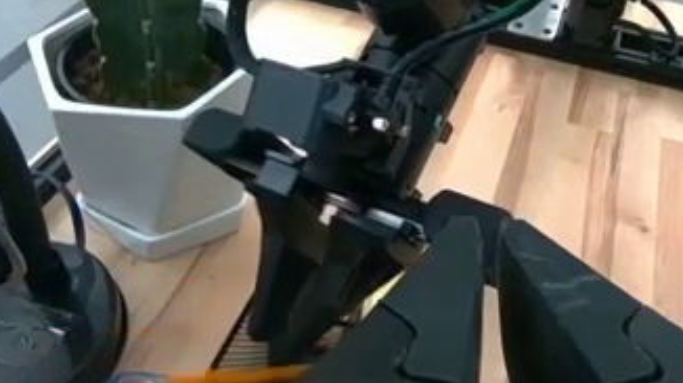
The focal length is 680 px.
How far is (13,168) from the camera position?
15.22 inches

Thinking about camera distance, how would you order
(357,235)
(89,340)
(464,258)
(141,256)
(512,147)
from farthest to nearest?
(512,147)
(141,256)
(89,340)
(357,235)
(464,258)

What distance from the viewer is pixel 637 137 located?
59.2 cm

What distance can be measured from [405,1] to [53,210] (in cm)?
35.5

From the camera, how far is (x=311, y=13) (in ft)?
2.346

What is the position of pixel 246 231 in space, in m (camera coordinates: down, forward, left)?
(0.028, 0.519, 0.068)

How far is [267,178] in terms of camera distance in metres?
0.335

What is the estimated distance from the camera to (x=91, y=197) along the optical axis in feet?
1.573

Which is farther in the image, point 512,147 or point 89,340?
point 512,147

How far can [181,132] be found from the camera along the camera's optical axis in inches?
16.18

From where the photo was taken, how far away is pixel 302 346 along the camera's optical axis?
0.337 meters

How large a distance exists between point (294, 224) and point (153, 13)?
15.7 cm

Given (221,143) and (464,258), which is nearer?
(464,258)

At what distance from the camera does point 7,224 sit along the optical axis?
1.355ft

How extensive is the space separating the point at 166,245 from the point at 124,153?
0.089 meters

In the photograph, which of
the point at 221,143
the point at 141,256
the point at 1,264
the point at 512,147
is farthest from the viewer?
the point at 512,147

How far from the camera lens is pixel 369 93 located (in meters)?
0.280

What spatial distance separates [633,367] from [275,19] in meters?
0.683

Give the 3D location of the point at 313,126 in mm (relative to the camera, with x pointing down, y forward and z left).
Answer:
(-27, 283, 11)

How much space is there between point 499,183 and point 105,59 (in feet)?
1.020

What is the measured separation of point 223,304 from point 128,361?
66mm

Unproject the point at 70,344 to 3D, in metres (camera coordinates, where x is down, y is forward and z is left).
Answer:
(0.087, 0.424, 0.155)

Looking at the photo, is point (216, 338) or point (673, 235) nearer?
point (216, 338)
